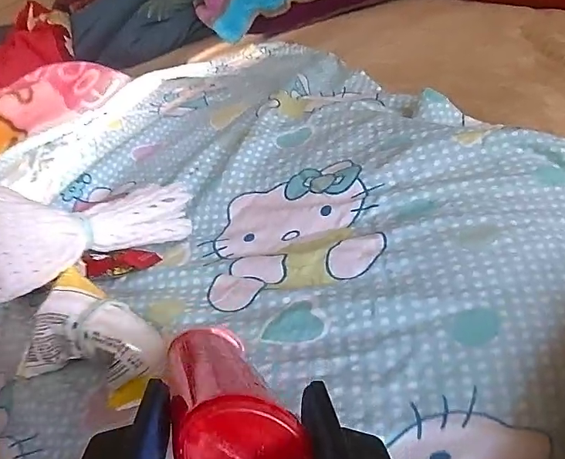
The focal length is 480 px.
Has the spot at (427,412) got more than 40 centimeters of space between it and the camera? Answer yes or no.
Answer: No.
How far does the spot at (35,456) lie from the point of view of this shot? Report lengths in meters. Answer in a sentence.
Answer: The camera sees the spot at (35,456) at a depth of 0.18 meters.
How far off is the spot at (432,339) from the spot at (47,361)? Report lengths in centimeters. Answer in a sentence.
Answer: The direct distance between the spot at (47,361) and the spot at (432,339) works out to 18 centimeters.
